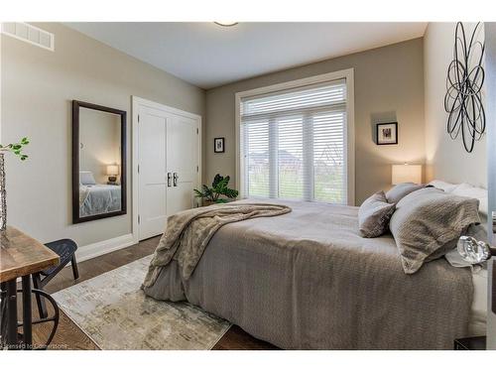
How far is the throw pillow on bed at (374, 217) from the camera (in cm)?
142.0
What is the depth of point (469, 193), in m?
1.280
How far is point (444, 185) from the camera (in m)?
1.780
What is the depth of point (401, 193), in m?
1.884
